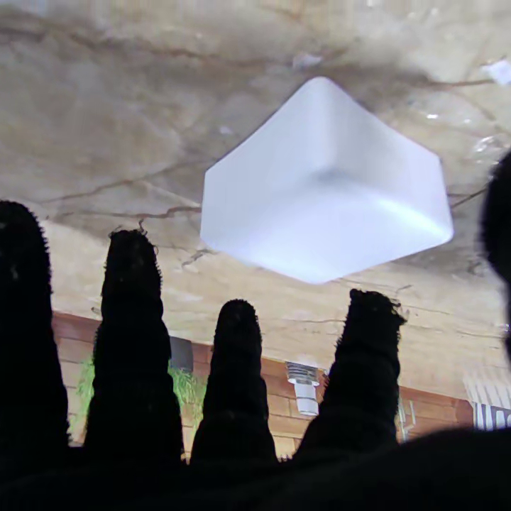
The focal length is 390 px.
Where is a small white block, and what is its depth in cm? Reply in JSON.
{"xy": [325, 194], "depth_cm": 9.9}
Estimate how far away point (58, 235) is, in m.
0.204
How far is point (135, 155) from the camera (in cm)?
13.8
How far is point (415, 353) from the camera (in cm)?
36.4
